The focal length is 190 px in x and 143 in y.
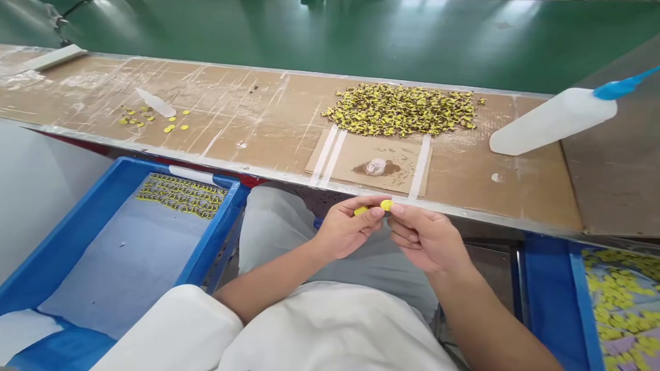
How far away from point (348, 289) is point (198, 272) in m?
0.397

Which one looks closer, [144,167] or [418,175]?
[418,175]

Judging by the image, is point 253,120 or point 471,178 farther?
point 253,120

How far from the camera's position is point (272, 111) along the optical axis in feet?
1.547

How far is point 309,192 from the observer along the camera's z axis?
3.535ft

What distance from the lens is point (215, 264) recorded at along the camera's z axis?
57.7 centimetres

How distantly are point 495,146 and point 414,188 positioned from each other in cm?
20.1

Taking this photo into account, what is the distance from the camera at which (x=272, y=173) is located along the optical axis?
1.353ft

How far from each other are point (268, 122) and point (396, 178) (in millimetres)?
346

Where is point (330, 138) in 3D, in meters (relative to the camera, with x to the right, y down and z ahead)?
(0.001, -0.142, 0.435)

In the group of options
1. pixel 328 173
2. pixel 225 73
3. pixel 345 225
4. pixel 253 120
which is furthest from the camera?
pixel 225 73

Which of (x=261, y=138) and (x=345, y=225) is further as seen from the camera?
(x=261, y=138)

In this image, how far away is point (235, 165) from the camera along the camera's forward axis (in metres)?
0.419

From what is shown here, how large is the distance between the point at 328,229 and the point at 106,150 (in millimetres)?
2085

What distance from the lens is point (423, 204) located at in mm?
389

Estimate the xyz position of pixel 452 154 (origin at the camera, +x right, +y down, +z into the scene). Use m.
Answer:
(0.256, -0.089, 0.430)

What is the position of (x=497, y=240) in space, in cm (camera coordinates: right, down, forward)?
(63.5, 27.4, 83.9)

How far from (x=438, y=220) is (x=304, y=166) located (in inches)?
10.49

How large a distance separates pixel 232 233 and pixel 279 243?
227 millimetres

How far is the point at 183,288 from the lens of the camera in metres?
0.260

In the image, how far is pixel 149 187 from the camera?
0.629m

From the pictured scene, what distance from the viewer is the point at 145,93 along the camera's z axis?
39.1 cm

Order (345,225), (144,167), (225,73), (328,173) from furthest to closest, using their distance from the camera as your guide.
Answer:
(144,167), (225,73), (328,173), (345,225)
